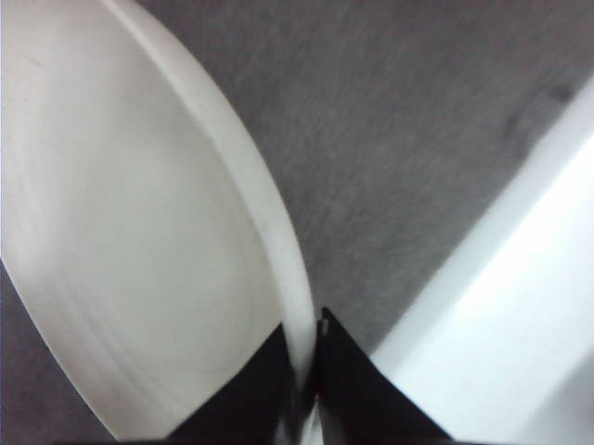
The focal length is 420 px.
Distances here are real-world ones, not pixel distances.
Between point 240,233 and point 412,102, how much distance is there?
5.38 inches

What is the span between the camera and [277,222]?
0.347 ft

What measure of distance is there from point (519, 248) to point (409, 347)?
0.079 m

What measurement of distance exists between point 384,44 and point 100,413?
0.234 m

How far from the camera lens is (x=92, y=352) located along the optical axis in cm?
20.7

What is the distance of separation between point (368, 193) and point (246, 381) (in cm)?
15.5

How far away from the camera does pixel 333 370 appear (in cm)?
9.1

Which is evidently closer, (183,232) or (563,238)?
(183,232)

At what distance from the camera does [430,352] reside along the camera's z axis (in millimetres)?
233

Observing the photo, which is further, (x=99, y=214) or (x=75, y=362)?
(x=75, y=362)

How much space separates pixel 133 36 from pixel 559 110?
201 millimetres

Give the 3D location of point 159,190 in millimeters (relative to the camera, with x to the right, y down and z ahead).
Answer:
(-49, -10, 137)

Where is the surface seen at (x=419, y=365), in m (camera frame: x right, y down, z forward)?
(0.061, 0.080, 0.235)

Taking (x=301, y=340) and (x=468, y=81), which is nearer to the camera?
(x=301, y=340)

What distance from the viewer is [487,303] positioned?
0.746 ft

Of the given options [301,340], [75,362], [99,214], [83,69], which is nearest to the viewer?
[301,340]

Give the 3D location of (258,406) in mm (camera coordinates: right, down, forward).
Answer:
(-9, 34, 77)

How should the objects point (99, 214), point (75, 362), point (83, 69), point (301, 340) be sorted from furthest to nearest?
point (75, 362)
point (99, 214)
point (83, 69)
point (301, 340)

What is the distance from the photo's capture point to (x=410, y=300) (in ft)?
0.757

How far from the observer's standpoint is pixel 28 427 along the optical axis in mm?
270

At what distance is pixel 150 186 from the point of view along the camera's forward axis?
0.139 metres

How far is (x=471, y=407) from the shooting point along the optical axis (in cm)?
23.4

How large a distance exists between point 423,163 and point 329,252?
2.72 inches
